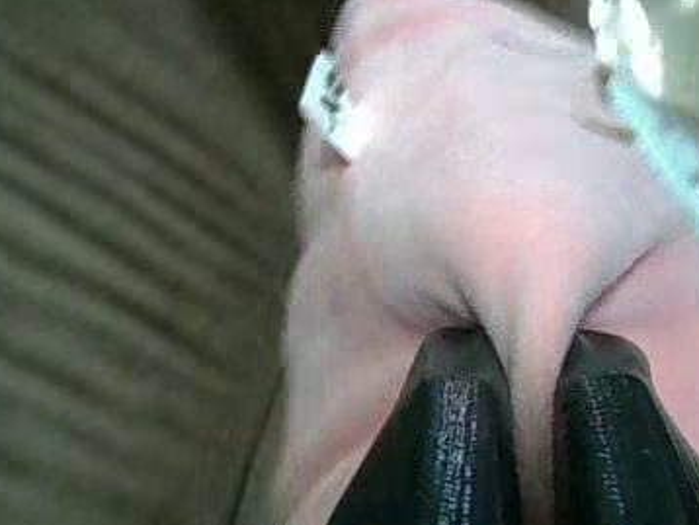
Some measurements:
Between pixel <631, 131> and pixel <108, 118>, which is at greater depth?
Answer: Pixel <108, 118>, I'd say.
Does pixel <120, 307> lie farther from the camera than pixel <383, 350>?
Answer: yes
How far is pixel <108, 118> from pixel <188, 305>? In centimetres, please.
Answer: Around 13.1 centimeters.
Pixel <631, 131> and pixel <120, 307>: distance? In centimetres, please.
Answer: It comes to 41.7 centimeters.
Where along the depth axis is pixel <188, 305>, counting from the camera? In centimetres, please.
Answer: 54.9 centimeters, roughly.
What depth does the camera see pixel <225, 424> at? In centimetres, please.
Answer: The depth is 56.2 centimeters.
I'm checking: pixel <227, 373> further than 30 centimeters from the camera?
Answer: yes
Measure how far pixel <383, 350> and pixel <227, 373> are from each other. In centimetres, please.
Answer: About 46.8 centimeters apart.
